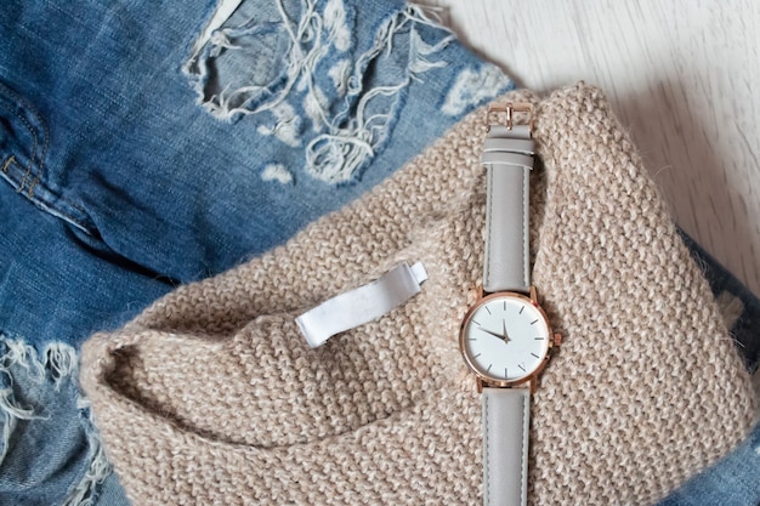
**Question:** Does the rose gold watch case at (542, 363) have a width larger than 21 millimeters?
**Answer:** yes

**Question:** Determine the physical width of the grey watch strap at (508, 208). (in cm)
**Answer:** 1.8 centimeters

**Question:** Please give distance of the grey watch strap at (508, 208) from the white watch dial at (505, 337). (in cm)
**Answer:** 5.4 centimeters

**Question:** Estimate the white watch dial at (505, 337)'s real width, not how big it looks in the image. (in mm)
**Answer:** 35 millimeters

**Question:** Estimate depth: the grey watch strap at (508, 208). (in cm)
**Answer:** 49.2 centimeters

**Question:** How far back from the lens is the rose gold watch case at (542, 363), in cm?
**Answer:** 48.2 centimeters

